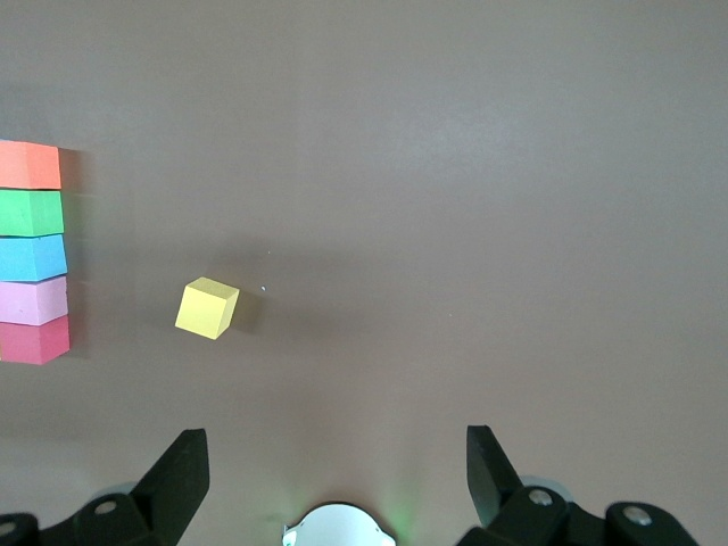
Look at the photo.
**So how far away from us is the spot at (588, 526) in this picture? [centimetres] Answer in JSON.**
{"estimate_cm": 10.0}

**For this image, determine the depth of the spot at (22, 307). [centimetres] Answer in JSON.**
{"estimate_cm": 61.3}

**How far does the spot at (58, 147) lie from the point of view of this shot? [centimetres] Answer in JSON.**
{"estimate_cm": 62.6}

**Depth reading at the spot at (166, 325)? [centimetres] Answer in JSON.**
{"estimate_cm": 67.6}

**So how far away from us is the spot at (502, 238) in this picture? [centimetres] Answer in JSON.**
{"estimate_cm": 62.9}

**What distance is the spot at (130, 367) from the camera at? [centimetres] Answer in JSON.**
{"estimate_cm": 69.4}

**how far is it the spot at (291, 306) to the spot at (588, 526)
[centimetres] Answer in JSON.**
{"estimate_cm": 58.5}

